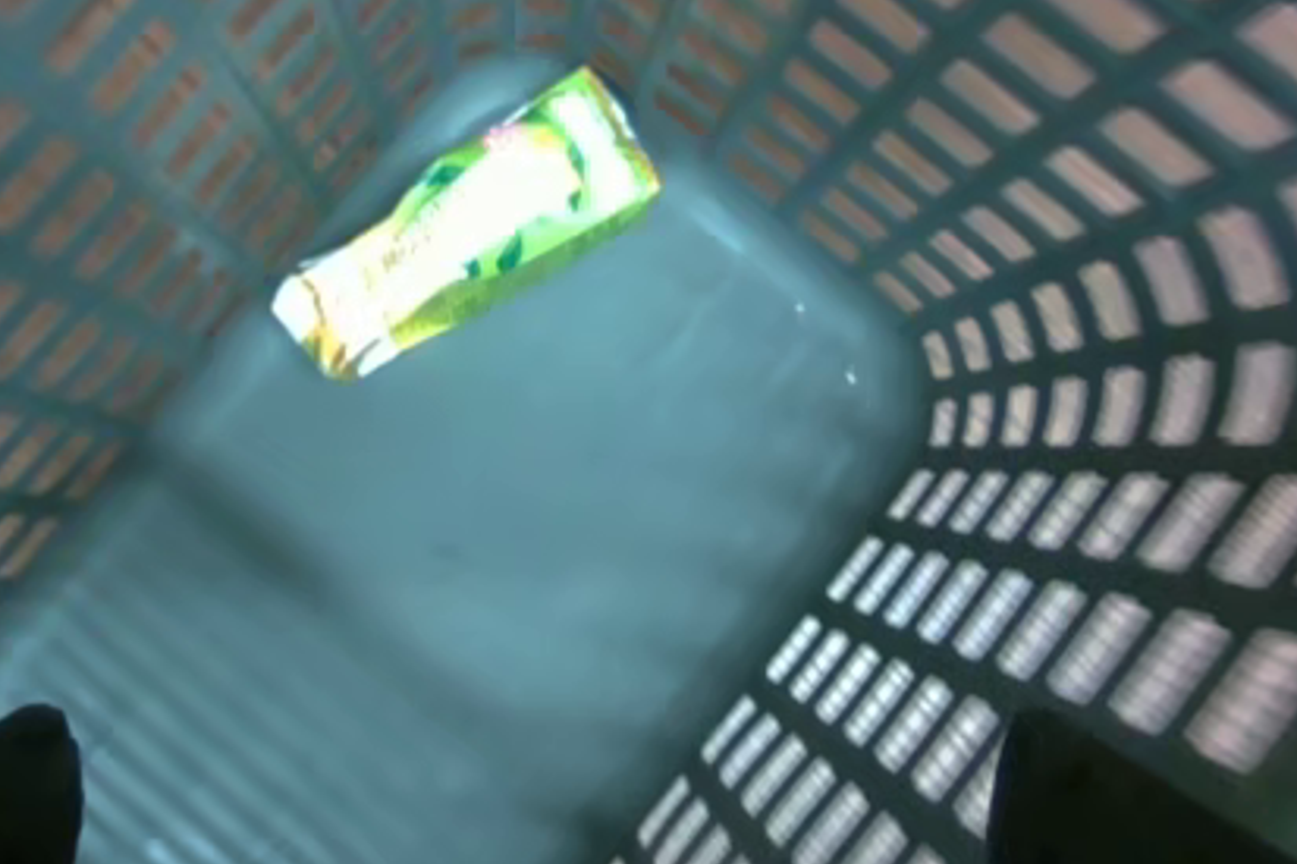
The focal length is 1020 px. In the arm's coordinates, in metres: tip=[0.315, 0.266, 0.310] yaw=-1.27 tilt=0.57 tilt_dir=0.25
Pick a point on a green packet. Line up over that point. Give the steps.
Green packet: pixel (532, 193)
Where the gripper would land: (492, 576)
Offset right in the image ≈ 0.012 m
Offset up in the image ≈ 0.136 m
Image right, in the arm's axes = (cos(yaw), sin(yaw)) = (cos(-1.27), sin(-1.27)) = (0.296, -0.955)
Image up, in the arm's axes = (-sin(yaw), cos(yaw)) = (0.955, 0.296)
Move = offset right * image right + offset up * image up = 0.012 * (0.296, -0.955) + 0.136 * (0.955, 0.296) = (0.133, 0.029) m
New position = tip + move = (0.315, 0.266) + (0.133, 0.029) = (0.448, 0.295) m
Length of the move = sqrt(0.133^2 + 0.029^2) = 0.136 m
Lined up before moving (within 0.02 m)? 0.136 >= 0.02, so no
